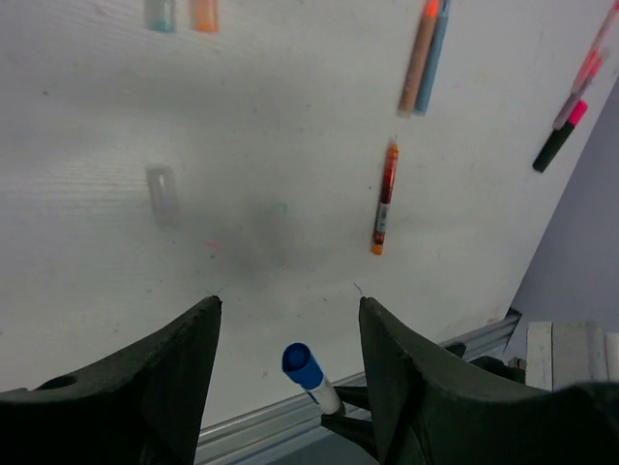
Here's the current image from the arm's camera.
end effector to the slim pen located at [392, 149] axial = 208 mm
the blue pen located at [422, 102] depth estimate = 337 mm
fingertips → the blue cap = 58 mm
the blue pen located at [422, 102] lateral displacement = right 105 mm
